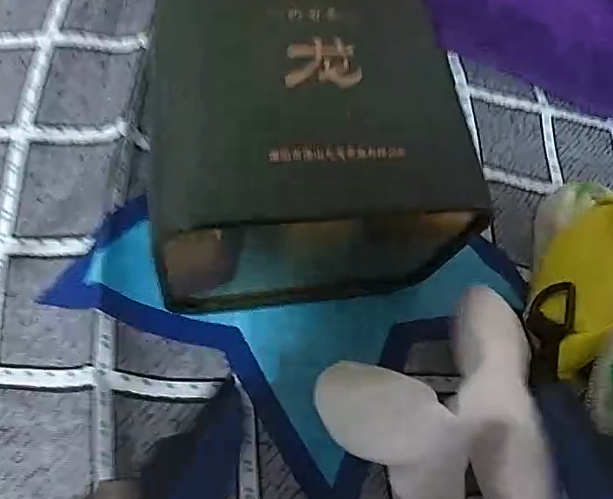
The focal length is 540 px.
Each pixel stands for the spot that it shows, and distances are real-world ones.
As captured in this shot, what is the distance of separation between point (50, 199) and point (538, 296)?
156 millimetres

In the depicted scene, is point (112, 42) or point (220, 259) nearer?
point (220, 259)

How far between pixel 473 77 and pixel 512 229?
70 mm

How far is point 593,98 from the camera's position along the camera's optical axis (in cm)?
21.7

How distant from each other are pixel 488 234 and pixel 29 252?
15.6cm

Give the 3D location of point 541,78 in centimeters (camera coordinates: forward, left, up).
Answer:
(21.5, -10.4, 7.8)

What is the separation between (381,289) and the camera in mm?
168

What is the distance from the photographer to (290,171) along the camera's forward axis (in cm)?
11.0

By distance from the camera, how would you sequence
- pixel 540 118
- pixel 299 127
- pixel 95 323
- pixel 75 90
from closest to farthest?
1. pixel 299 127
2. pixel 95 323
3. pixel 75 90
4. pixel 540 118

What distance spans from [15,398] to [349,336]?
10.3cm

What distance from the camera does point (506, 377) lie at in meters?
0.105

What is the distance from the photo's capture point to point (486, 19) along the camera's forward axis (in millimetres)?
196

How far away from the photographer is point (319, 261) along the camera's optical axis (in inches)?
5.17

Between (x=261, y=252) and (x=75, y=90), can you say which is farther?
(x=75, y=90)

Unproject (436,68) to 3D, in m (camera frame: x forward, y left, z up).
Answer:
(0.130, -0.033, 0.047)

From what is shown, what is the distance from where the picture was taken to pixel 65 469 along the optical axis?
0.414 feet

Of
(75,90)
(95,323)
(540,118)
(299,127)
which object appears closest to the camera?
(299,127)

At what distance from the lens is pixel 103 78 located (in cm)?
17.5

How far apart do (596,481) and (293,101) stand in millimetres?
98

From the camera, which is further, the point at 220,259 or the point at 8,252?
the point at 8,252

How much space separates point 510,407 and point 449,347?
6.6cm

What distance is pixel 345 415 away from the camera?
12.4 cm

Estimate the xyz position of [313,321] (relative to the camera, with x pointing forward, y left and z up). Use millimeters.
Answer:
(163, -2, -22)
